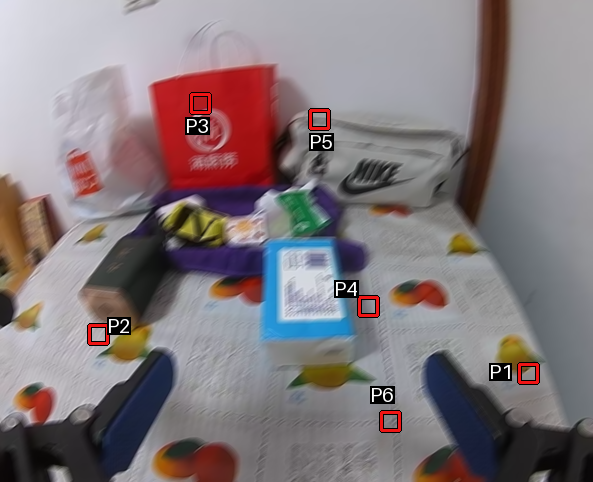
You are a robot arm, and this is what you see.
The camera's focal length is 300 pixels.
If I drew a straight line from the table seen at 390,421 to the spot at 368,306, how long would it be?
They're about 0.159 m apart.
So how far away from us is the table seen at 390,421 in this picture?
Approximately 0.237 m.
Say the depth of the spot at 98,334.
I'd say 0.327 m.
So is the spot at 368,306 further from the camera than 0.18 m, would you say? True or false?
true
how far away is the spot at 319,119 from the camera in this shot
Its depth is about 0.530 m.
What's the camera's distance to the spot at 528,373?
That's 0.254 m.
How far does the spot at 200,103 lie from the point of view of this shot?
0.500 m from the camera.
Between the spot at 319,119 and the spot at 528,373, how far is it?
Best guess: 0.537 m.
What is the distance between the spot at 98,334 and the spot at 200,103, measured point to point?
Straight line: 0.433 m.
